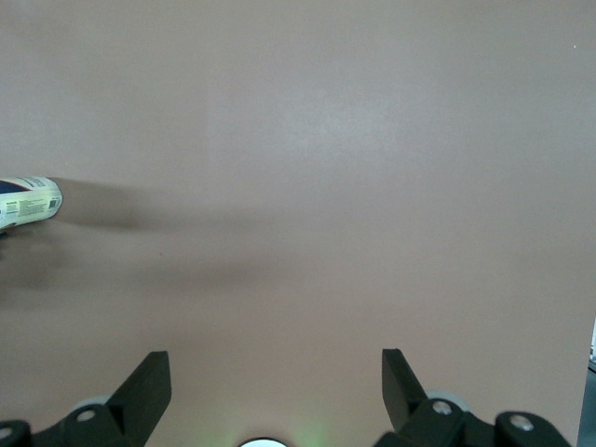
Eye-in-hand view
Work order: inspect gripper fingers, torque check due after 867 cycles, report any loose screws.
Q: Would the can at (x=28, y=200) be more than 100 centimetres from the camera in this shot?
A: nope
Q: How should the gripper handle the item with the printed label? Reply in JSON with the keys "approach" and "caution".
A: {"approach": "move left until the whole item is in view, then close the fingers around its sides", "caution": "grip gently, as its rounded shape may roll"}
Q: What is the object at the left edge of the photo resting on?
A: It is lying on a plain, smooth beige-grey surface.
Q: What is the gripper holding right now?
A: Nothing; its fingers are empty.
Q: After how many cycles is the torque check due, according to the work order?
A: 867 cycles
